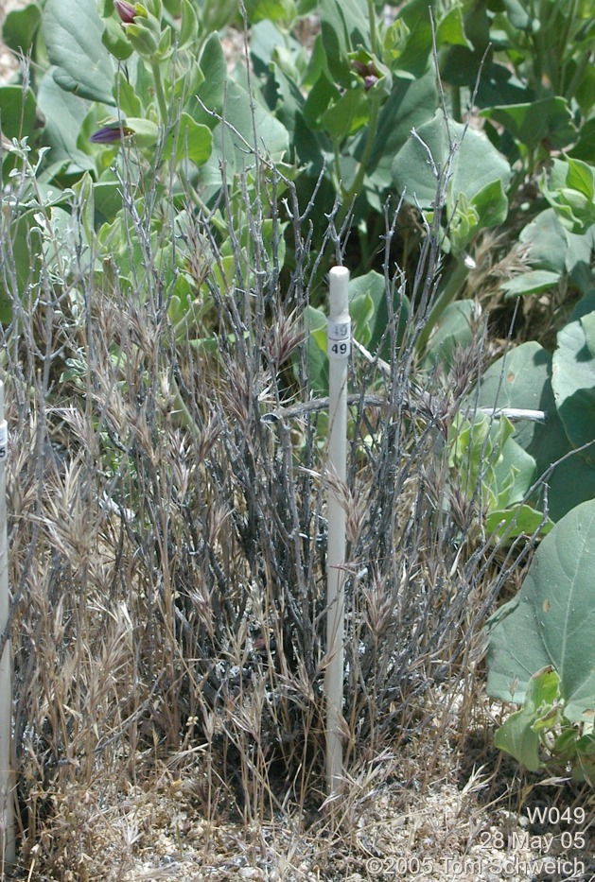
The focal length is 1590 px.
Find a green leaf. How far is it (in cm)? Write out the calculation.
Position in the image: (440, 149)
Opposite edges: (393, 166), (503, 157)
Span in the image = √((503 − 393)² + (166 − 157)²) = 110 px
Physical span ≈ 7.4 cm
Depth = focal length × physical span ÷ span in the image = 1590 × 7.4 ÷ 110 = 107.0 cm
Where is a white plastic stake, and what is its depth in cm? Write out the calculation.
Position in the image: (336, 516)
Opposite edges: (332, 792), (340, 267)
Span in the image = √((340 − 332)² + (792 − 267)²) = 525 px
Physical span ≈ 25.7 cm
Depth = focal length × physical span ÷ span in the image = 1590 × 25.7 ÷ 525 = 77.8 cm
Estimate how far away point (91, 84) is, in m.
1.063
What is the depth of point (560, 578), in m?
0.874
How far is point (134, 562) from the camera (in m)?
0.847
